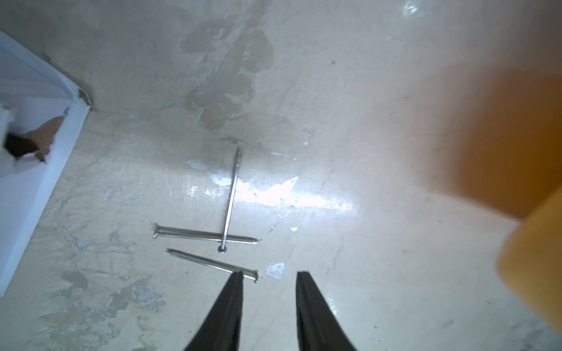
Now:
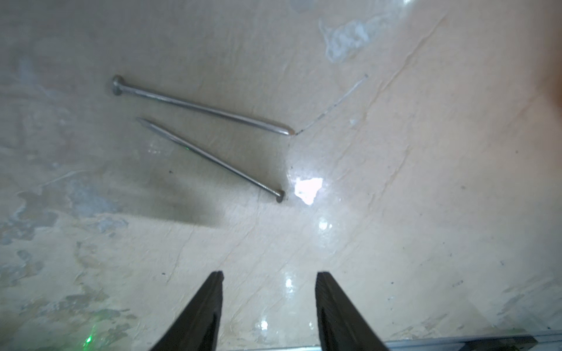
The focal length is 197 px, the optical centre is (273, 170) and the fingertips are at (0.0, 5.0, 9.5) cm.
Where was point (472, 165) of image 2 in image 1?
[403, 236]
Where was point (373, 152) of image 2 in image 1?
[315, 242]
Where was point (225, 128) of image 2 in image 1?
[214, 246]
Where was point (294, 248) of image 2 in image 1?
[278, 308]
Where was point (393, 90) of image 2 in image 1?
[314, 208]
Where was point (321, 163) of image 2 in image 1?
[279, 254]
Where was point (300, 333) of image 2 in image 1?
out of view
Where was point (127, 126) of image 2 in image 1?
[161, 254]
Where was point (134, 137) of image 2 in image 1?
[165, 259]
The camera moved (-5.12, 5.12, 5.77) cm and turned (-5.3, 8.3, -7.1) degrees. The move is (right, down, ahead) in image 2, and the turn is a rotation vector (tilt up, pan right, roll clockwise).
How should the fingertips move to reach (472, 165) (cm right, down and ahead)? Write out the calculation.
Same point in image 1: (403, 236)
Lens distortion: small
Corrected for the turn = (403, 236) rotated by (5.3, -8.3, 7.1) degrees = (356, 224)
Parallax in x = 356 - 472 = -116 px
Pixels from centre = 356 - 273 = 83 px
Depth = (focal length * move right - pixels from centre * move ahead) / parallax = (197 * (-5.12) - 83 * 5.77) / (-116) = (-1008.64 - 478.91) / (-116) = -1487.55 / (-116) = 12.8 cm
Right of the camera = (x - centre x) * depth / focal length = (472 - 273) * 12.8 / 197 = 12.9 cm
Down from the camera = (y - centre y) * depth / focal length = (165 - 170) * 12.8 / 197 = -0.3 cm
From the fingertips = (right, down, depth) - fingertips = (12.9, -0.3, 12.8) - (0.0, 5.0, 9.5) = (12.9, -5.3, 3.3) cm
Between the fingers? no
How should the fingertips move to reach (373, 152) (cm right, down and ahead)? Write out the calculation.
Same point in image 1: (315, 242)
Lens distortion: small
Corrected for the turn = (315, 242) rotated by (5.3, -8.3, 7.1) degrees = (277, 224)
Parallax in x = 277 - 373 = -96 px
Pixels from centre = 277 - 273 = 4 px
Depth = (focal length * move right - pixels from centre * move ahead) / parallax = (197 * (-5.12) - 4 * 5.77) / (-96) = (-1008.64 - 23.08) / (-96) = -1031.72 / (-96) = 10.7 cm
Right of the camera = (x - centre x) * depth / focal length = (373 - 273) * 10.7 / 197 = 5.4 cm
Down from the camera = (y - centre y) * depth / focal length = (152 - 170) * 10.7 / 197 = -1.0 cm
From the fingertips = (right, down, depth) - fingertips = (5.4, -1.0, 10.7) - (0.0, 5.0, 9.5) = (5.4, -6.0, 1.2) cm
Between the fingers? no
